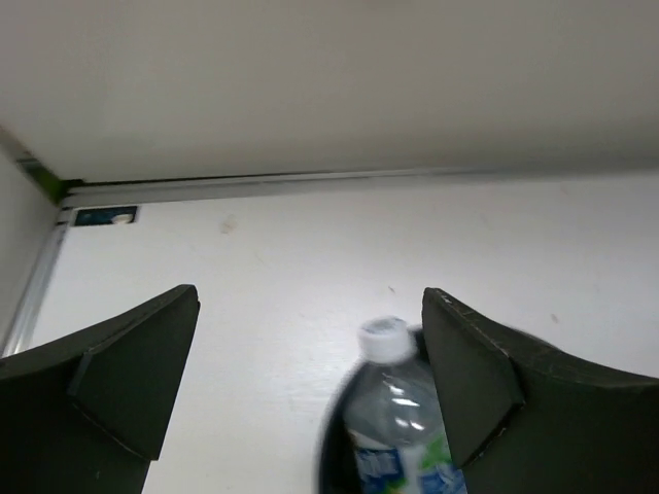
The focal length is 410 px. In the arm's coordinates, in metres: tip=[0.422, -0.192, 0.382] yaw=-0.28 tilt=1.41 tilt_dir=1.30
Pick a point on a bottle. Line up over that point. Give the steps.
Bottle: at (392, 416)
Spot straight below the gripper: (335, 423)
Gap right in the picture ≈ 0.041 m
Gap up in the picture ≈ -0.026 m
Picture right, in the arm's axes = (cos(yaw), sin(yaw)) = (cos(-0.28), sin(-0.28)) = (0.961, -0.276)
Picture up, in the arm's axes = (-sin(yaw), cos(yaw)) = (0.276, 0.961)
Move = gap right · picture right + gap up · picture up = 0.041 · (0.961, -0.276) + (-0.026) · (0.276, 0.961) = (0.032, -0.036) m
Target = tip + move = (0.422, -0.192) + (0.032, -0.036) = (0.454, -0.228) m
Length of the move = √(0.032² + (-0.036)²) = 0.048 m
Lined up before moving (within 0.02 m)? 0.048 ≥ 0.02, so no
